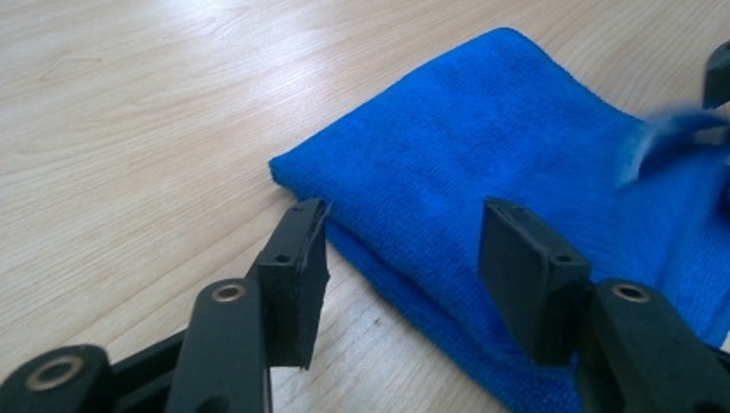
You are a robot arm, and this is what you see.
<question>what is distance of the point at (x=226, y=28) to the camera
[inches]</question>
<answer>Maybe 9.4 inches.</answer>
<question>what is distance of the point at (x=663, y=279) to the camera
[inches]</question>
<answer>Maybe 4.3 inches.</answer>
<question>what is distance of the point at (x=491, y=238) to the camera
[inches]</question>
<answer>Maybe 3.6 inches.</answer>
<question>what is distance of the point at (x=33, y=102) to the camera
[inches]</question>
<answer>Maybe 7.5 inches.</answer>
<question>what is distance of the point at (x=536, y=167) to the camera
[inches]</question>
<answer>Maybe 6.3 inches.</answer>
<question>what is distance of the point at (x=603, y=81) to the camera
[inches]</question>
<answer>Maybe 8.8 inches.</answer>
